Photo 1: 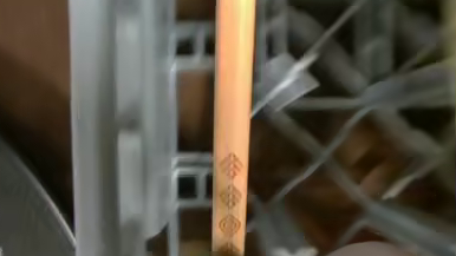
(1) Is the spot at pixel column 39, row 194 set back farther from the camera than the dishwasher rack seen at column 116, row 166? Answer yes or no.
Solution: Yes.
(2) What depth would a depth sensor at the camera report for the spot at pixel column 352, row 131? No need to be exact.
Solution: It's 19cm away.
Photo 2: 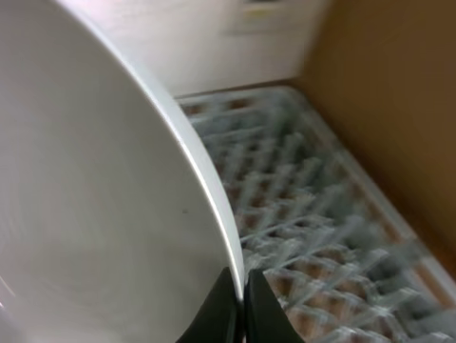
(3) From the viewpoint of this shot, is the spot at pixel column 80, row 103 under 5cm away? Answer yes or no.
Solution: No.
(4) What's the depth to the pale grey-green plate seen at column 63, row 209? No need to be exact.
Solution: I'd estimate 12cm.
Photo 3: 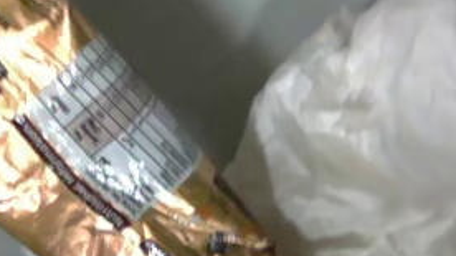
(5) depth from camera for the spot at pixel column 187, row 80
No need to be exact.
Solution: Around 13cm.
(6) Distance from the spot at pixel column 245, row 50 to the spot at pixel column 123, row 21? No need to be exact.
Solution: About 3cm, straight-line.
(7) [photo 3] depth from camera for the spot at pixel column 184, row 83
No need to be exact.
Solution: The spot at pixel column 184, row 83 sits about 13cm away.
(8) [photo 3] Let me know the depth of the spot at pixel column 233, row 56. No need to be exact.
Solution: The spot at pixel column 233, row 56 sits about 14cm away.
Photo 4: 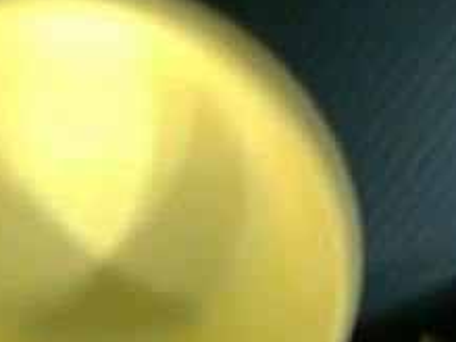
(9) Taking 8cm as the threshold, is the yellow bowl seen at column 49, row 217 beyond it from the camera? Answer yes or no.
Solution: Yes.
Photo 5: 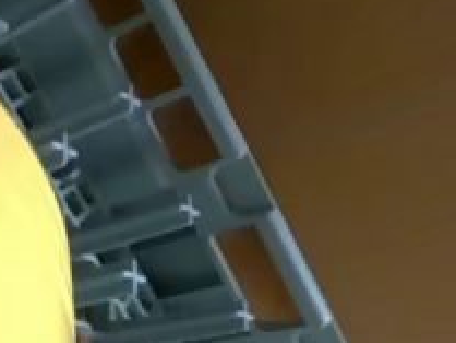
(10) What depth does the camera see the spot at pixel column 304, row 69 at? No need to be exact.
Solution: 45cm or so.
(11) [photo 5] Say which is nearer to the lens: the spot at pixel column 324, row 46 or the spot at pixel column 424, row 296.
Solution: It's the spot at pixel column 324, row 46.
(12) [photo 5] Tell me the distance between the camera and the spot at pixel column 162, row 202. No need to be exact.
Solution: Maybe 34cm.
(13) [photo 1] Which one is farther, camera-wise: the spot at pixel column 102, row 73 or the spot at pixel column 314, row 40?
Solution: That's the spot at pixel column 314, row 40.
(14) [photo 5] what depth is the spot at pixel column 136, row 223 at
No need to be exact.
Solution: Somewhere near 34cm.
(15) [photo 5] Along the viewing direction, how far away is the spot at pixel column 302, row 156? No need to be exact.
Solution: 48cm or so.
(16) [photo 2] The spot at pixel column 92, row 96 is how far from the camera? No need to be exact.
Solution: Its depth is about 10cm.
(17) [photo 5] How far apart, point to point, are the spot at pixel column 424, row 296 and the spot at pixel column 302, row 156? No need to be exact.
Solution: Just about 14cm.
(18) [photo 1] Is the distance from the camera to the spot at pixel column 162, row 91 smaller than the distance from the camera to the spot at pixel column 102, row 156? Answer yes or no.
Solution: No.
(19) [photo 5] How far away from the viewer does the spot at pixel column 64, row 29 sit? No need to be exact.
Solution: About 32cm.
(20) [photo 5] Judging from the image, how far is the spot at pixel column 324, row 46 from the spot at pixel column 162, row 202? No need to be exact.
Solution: Roughly 16cm in a straight line.
